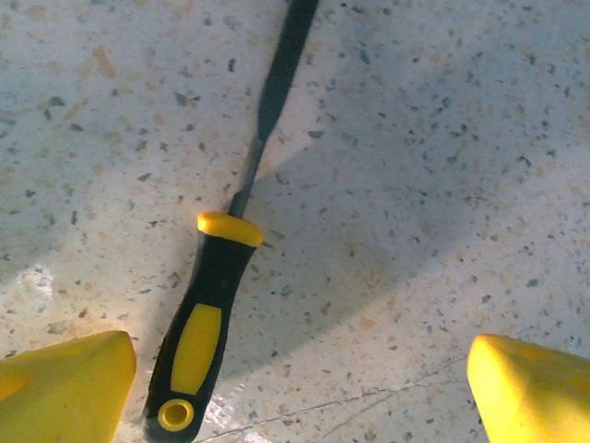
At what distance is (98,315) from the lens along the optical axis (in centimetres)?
9.5

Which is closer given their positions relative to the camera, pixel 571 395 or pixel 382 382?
pixel 571 395

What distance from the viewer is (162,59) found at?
9.0 cm

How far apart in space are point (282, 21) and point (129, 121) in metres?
0.05

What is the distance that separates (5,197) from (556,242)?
165 millimetres

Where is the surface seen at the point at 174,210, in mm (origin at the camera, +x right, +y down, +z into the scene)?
(-32, -3, 95)

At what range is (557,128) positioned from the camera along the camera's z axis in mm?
116

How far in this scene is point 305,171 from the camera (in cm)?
10.1

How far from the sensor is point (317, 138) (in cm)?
10.0

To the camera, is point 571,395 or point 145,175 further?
point 145,175

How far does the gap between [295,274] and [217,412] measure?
0.05 m

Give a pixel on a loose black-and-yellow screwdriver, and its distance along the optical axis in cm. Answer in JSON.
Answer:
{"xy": [207, 323], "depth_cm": 9.0}

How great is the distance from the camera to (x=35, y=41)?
0.08 m

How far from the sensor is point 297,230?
103 mm

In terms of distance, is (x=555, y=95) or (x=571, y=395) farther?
(x=555, y=95)

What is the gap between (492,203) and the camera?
4.52 inches

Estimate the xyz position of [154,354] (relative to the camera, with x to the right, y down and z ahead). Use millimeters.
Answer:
(-39, 37, 99)

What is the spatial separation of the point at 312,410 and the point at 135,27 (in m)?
0.12
